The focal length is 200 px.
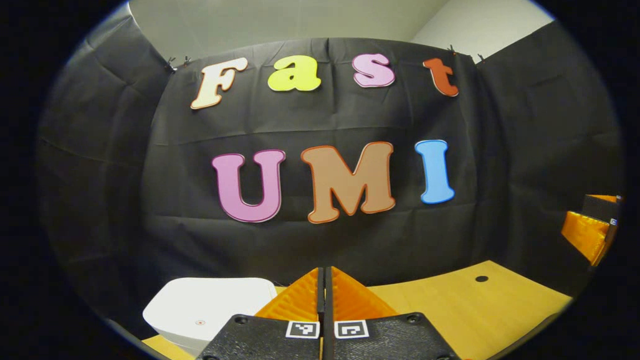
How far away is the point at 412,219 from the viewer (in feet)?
2.199

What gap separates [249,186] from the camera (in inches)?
27.63

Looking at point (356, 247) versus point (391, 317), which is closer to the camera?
point (391, 317)

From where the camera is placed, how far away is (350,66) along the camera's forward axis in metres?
0.715

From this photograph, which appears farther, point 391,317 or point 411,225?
point 411,225

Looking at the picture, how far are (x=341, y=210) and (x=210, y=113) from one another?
27.91 inches

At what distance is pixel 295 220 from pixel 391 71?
2.625 ft

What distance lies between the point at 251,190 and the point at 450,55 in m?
1.219

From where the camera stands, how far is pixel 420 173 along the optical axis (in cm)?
67.0

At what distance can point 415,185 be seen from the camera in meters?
0.675

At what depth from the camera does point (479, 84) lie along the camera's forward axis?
2.001ft

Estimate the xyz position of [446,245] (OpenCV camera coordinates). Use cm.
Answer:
(51.1, 31.2, 64.4)

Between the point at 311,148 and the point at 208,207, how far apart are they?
1.600 ft

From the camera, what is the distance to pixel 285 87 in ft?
2.371

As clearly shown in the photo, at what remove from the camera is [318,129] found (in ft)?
2.305

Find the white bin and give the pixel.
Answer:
(202, 315)

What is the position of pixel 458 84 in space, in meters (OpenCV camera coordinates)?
(0.641, -0.499, 0.641)
